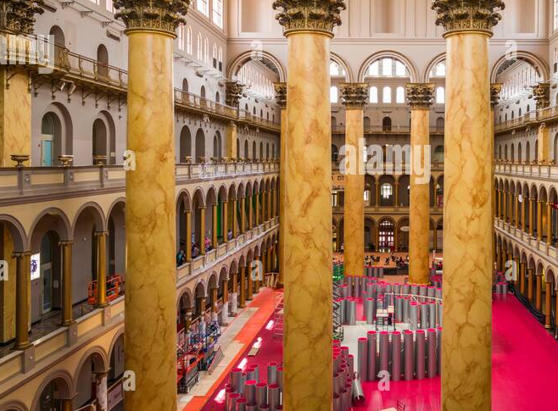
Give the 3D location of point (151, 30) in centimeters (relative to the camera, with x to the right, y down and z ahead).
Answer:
(-250, -354, 1293)

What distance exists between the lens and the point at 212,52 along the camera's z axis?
33901 mm

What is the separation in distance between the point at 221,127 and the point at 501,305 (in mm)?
19114

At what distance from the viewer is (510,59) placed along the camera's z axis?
3586 centimetres

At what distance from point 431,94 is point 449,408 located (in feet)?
76.2

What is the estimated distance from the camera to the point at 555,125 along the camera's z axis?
33733 millimetres

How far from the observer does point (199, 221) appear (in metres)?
29.5

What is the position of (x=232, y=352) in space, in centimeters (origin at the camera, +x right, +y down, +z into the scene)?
(-168, 569, 2439)

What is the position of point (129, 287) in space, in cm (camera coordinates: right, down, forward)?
(-293, 166, 1304)

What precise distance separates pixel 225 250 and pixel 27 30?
15094mm

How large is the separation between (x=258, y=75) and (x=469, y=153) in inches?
1429

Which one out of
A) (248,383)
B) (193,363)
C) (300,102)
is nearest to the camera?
(300,102)

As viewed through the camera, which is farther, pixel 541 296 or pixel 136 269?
pixel 541 296

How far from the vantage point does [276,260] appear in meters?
41.2

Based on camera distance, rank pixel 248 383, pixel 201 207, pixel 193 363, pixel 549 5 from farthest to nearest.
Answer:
pixel 549 5 > pixel 201 207 > pixel 193 363 > pixel 248 383

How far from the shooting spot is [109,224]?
78.4ft

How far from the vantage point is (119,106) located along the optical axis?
25465mm

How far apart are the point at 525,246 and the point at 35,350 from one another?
25540mm

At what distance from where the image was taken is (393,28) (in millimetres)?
34977

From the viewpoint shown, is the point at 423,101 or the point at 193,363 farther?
the point at 423,101

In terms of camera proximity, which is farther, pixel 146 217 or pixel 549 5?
pixel 549 5

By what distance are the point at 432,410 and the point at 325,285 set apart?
7.97 metres

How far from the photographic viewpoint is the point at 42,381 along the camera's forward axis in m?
15.0
